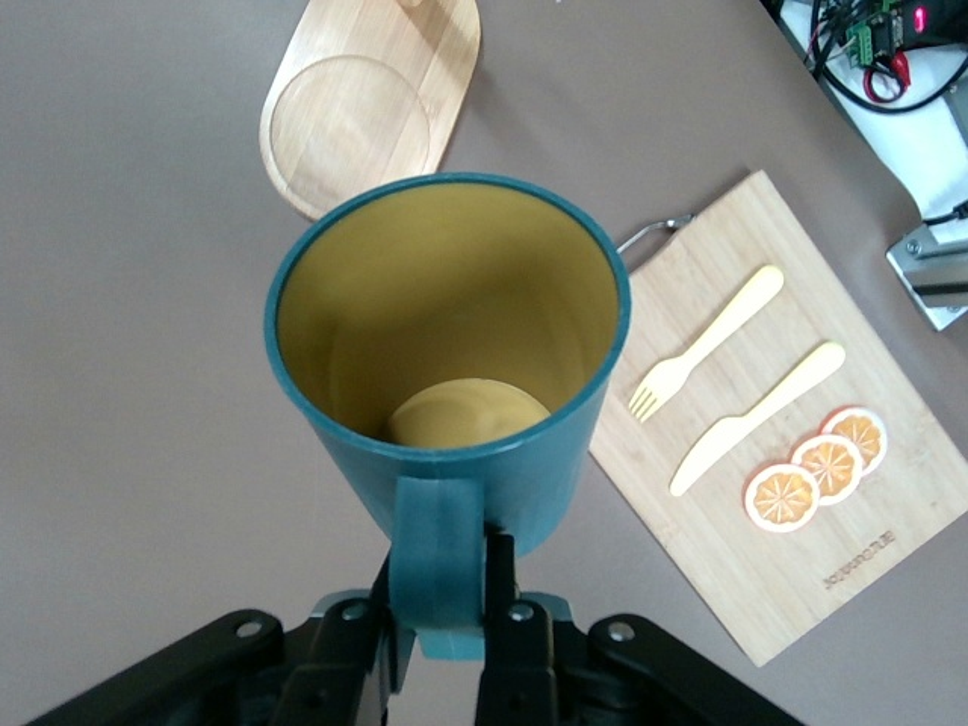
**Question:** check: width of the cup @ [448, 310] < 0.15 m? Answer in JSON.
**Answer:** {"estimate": true}

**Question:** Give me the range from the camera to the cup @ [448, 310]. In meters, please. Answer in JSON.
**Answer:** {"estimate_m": 0.181}

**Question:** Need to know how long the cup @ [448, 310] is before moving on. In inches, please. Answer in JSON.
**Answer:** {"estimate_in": 4.0}

